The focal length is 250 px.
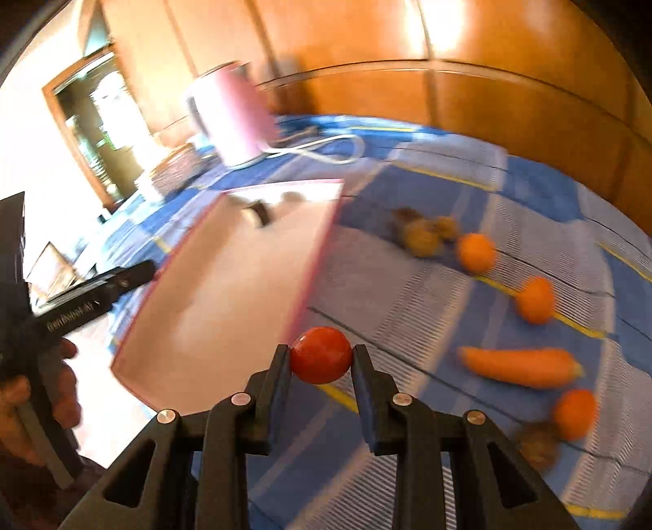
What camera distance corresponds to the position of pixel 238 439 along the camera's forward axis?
0.056 metres

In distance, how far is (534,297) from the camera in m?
0.147

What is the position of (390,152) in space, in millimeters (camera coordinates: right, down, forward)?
(108, -191, 383)

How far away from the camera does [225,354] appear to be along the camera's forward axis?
0.195m

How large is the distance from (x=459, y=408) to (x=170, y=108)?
4.463 feet

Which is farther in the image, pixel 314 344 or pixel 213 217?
pixel 213 217

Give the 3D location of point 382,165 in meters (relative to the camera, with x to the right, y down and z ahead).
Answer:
(0.087, -0.155, 0.360)

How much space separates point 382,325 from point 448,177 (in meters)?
0.248

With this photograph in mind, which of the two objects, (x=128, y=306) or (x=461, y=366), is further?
(x=128, y=306)

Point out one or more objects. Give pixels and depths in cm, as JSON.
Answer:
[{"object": "red tomato", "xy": [321, 354], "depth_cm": 10.7}, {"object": "carrot", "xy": [520, 366], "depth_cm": 12.2}, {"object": "box", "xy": [228, 285], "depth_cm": 25.0}]

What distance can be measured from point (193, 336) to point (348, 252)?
17.7 centimetres

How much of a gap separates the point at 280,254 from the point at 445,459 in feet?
0.785

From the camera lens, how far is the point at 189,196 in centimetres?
48.8

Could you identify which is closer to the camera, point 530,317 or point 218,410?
point 218,410

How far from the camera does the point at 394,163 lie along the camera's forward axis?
0.359 meters

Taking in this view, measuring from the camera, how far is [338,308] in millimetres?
208

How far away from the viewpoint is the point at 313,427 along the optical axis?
14.4cm

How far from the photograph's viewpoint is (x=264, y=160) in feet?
1.624
